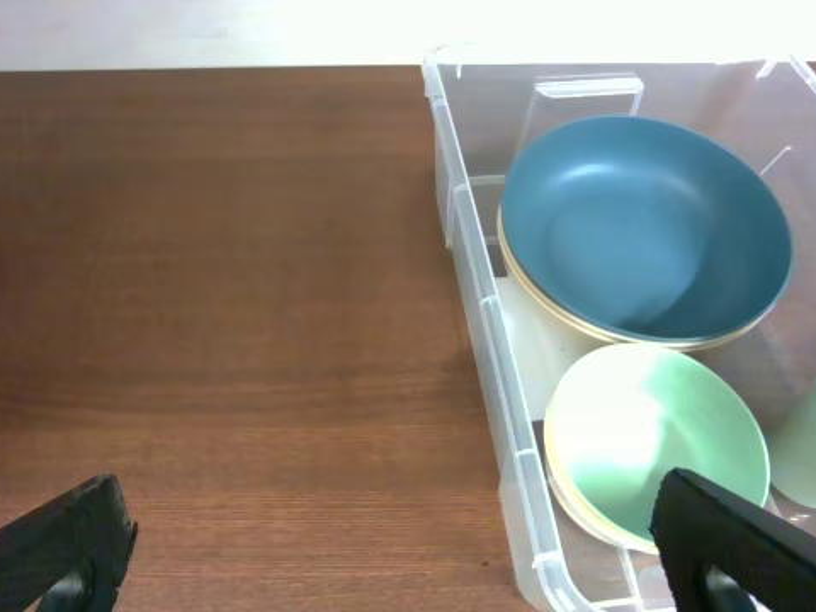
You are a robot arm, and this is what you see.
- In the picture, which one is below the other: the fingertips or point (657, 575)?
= Point (657, 575)
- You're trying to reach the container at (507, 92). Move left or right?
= right
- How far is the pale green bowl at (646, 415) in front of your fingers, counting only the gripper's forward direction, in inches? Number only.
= 9.3
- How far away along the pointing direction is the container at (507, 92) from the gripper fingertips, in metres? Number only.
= 0.403
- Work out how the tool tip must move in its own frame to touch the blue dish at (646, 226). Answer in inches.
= right by 8.0; down by 2.6; forward by 14.3
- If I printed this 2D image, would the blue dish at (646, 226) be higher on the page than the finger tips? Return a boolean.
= True
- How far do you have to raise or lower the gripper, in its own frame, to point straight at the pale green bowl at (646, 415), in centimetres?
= down by 16.0
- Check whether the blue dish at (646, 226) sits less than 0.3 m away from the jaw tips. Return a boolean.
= False
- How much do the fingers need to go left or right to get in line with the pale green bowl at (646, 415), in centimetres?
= right by 17.1
